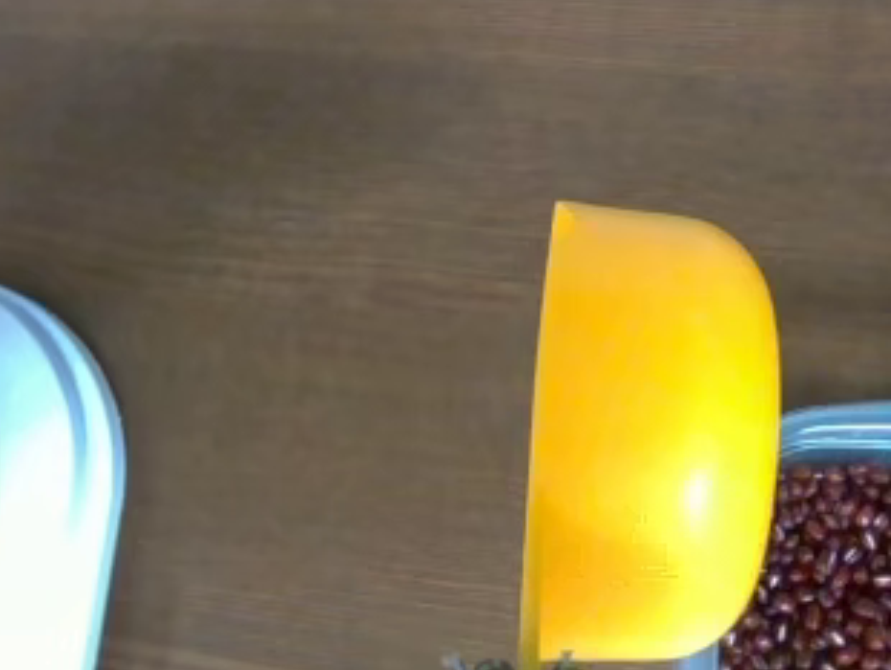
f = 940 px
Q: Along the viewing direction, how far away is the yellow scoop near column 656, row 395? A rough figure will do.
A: 10 cm.
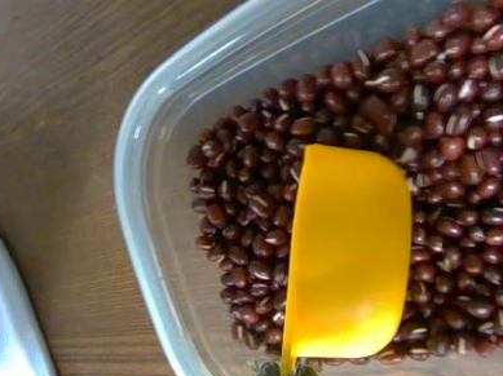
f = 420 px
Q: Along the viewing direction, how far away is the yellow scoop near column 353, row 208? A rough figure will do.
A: 10 cm.
